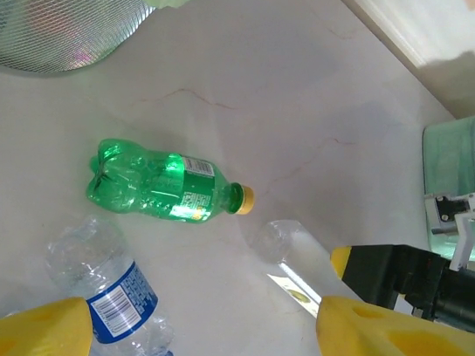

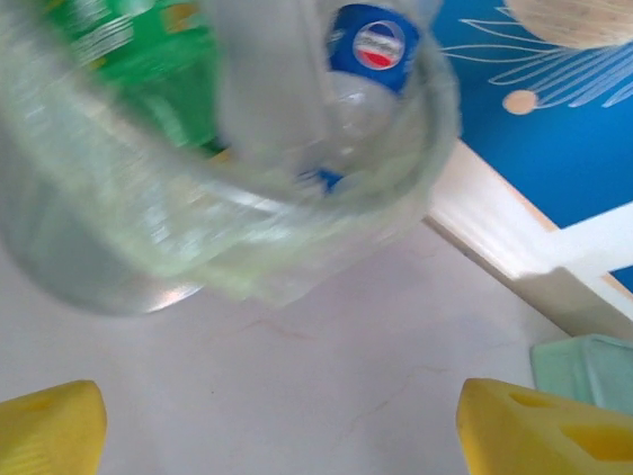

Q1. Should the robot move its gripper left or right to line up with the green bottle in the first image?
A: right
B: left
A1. B

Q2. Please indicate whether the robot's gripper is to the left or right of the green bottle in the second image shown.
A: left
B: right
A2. B

